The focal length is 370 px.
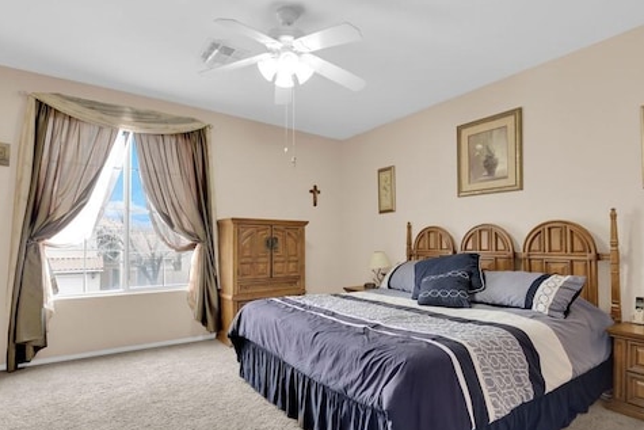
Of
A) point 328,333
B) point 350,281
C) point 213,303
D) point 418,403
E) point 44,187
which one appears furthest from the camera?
point 350,281

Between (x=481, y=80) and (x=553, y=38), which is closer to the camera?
(x=553, y=38)

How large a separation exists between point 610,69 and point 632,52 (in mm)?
155

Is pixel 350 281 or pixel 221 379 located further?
pixel 350 281

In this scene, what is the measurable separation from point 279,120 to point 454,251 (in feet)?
8.84

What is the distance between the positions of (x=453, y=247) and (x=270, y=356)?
231 centimetres

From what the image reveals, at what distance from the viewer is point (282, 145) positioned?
16.9ft

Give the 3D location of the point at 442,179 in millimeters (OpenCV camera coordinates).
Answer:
(1347, -381, 4212)

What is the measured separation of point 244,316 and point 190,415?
82 cm

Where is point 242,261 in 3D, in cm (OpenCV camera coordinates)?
(-90, 53, 416)

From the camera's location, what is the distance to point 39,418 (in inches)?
93.4

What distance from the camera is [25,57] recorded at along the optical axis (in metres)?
3.26

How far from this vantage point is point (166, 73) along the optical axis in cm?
356

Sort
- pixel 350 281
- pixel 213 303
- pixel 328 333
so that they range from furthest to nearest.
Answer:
pixel 350 281
pixel 213 303
pixel 328 333

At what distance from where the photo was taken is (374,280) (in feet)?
16.5

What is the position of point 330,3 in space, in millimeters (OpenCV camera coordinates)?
(52, -1364, 2521)

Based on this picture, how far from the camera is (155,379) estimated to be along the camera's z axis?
3.07 metres

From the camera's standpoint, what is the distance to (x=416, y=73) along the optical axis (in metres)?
3.56

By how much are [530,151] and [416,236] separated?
4.94 feet

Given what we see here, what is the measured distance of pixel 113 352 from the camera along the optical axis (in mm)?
3775

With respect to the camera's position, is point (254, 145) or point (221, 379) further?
point (254, 145)

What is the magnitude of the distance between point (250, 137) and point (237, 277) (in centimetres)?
184

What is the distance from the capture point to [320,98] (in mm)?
4162
